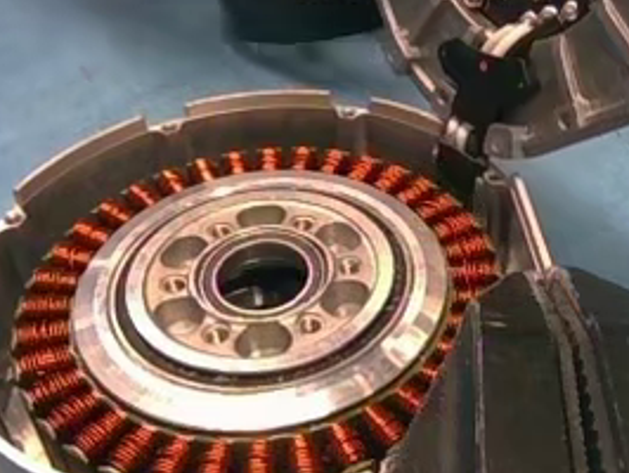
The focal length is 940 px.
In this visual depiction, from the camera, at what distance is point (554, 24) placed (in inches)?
6.00

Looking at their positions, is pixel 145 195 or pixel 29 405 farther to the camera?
pixel 145 195

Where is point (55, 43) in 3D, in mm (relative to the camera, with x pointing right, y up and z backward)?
(-71, 54, -269)

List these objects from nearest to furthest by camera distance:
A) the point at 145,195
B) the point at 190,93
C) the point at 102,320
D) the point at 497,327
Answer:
the point at 497,327, the point at 102,320, the point at 145,195, the point at 190,93

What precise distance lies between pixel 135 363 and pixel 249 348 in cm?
1.7

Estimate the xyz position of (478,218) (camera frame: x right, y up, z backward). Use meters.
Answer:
(0.031, 0.003, -0.172)

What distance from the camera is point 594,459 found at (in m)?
0.067

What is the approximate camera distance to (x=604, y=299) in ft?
0.276

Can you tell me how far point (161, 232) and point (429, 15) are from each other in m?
0.064

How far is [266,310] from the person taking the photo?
151 mm

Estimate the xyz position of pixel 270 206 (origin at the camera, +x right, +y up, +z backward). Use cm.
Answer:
(-0.7, 0.5, -16.9)

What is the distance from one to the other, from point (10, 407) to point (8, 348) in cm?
1.1

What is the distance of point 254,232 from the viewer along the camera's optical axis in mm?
163

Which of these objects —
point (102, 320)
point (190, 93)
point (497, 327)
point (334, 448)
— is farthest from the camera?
point (190, 93)

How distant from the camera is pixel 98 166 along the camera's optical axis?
7.06 inches

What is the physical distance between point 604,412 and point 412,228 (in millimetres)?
94

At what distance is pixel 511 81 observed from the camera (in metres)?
0.157

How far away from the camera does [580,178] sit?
21.0cm

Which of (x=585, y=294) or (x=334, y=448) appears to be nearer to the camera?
(x=585, y=294)

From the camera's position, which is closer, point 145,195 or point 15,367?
point 15,367

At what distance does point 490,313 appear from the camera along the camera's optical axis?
0.082 m

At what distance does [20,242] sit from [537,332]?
0.112 m

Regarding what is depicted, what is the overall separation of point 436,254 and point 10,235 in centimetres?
7.2
